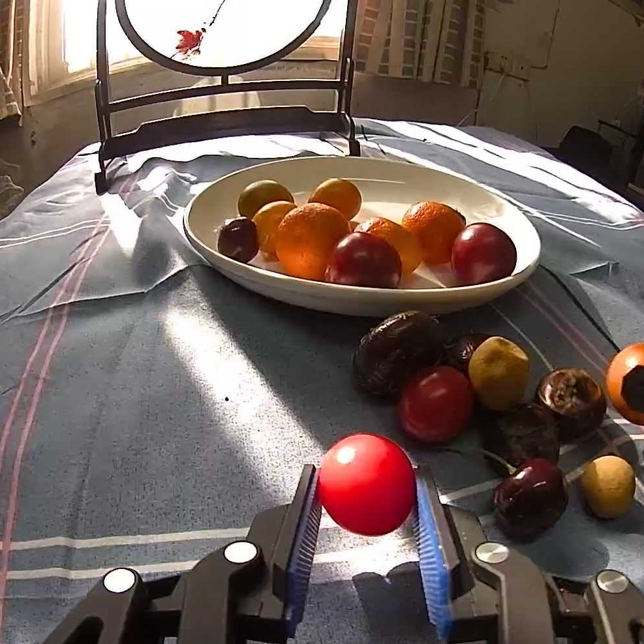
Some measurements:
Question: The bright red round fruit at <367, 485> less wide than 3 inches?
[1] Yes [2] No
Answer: 1

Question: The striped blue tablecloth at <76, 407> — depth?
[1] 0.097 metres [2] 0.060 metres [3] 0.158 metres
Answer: 3

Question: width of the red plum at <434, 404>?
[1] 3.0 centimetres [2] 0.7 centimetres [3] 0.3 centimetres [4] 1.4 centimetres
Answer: 1

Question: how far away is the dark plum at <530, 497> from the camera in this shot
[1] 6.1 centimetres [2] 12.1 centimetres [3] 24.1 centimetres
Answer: 2

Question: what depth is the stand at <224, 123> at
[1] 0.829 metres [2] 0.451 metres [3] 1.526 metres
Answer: 2

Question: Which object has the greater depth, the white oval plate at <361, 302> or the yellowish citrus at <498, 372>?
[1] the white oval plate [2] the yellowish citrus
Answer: 1

